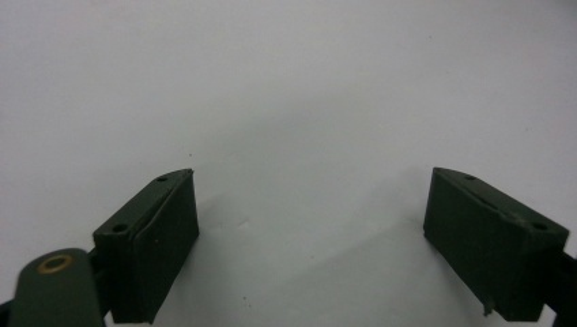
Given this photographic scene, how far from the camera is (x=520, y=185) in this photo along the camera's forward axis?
0.364ft

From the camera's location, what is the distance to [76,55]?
0.476ft

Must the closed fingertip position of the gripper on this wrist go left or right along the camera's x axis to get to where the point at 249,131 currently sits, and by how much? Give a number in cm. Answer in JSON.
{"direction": "left", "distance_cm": 2.6}

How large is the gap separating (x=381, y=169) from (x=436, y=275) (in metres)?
0.041

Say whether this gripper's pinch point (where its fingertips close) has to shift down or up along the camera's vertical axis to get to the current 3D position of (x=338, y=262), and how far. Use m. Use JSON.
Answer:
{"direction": "down", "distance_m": 0.025}

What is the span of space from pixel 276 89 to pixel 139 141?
0.063m

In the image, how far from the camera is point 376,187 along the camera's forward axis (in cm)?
11.2

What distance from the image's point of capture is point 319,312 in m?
0.091

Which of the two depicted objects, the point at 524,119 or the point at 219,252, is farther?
the point at 524,119

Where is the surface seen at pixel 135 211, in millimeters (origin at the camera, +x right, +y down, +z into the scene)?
(-33, 10, 64)

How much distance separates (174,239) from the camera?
0.075 m

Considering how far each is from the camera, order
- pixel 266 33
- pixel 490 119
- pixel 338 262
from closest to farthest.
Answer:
pixel 338 262
pixel 490 119
pixel 266 33

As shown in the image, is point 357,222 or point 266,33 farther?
point 266,33

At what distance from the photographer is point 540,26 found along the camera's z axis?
15.8 cm

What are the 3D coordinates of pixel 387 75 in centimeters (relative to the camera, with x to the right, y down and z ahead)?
(4.7, -4.2, 14.0)

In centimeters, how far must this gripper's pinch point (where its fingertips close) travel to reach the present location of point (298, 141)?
1.9

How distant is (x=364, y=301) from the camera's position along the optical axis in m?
0.093

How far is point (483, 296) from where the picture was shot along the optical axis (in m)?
0.067

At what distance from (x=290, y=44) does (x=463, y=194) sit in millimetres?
112

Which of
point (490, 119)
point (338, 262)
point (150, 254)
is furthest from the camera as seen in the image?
point (490, 119)

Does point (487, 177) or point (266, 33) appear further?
point (266, 33)

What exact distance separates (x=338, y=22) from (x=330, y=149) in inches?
3.22

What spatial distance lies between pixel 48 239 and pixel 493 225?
5.25 inches

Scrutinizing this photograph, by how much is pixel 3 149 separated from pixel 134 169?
5.5 centimetres

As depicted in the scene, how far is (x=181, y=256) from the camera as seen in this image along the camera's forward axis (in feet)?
0.267

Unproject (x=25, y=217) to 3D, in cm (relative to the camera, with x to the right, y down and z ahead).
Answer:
(-9.4, 1.9, 10.5)

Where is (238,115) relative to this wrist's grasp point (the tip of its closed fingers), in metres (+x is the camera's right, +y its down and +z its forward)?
(-0.031, -0.028, 0.014)
